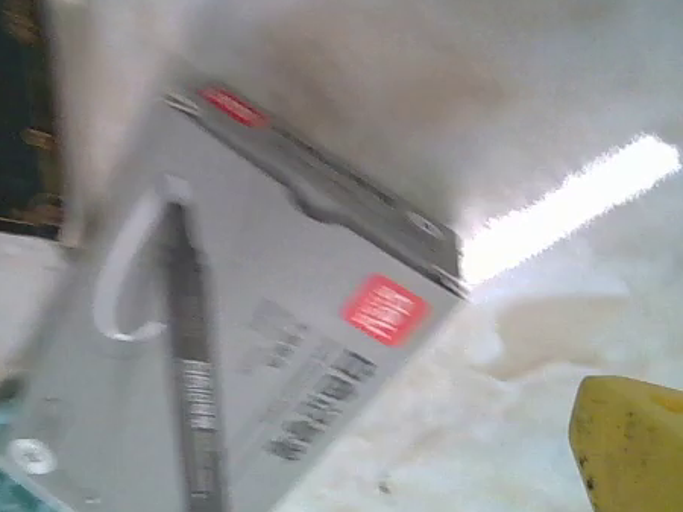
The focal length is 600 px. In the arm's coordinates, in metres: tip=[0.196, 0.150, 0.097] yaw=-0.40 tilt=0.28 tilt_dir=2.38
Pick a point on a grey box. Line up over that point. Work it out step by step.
Grey box: pixel (246, 363)
Going straight down, the gripper lands at: (337, 257)
Gap right in the image: about -0.023 m
Gap up in the image: about -0.034 m
Image right, in the arm's axes = (cos(yaw), sin(yaw)) = (cos(-0.40), sin(-0.40)) = (0.921, -0.389)
Image up, in the arm's axes = (-sin(yaw), cos(yaw)) = (0.389, 0.921)
Move = gap right * image right + gap up * image up = -0.023 * (0.921, -0.389) + (-0.034) * (0.389, 0.921) = (-0.034, -0.022) m
Target = tip + move = (0.196, 0.150) + (-0.034, -0.022) = (0.162, 0.128) m
Length of the move = sqrt((-0.034)^2 + (-0.022)^2) = 0.040 m
Lined up already (within 0.02 m)? 0.040 >= 0.02, so no
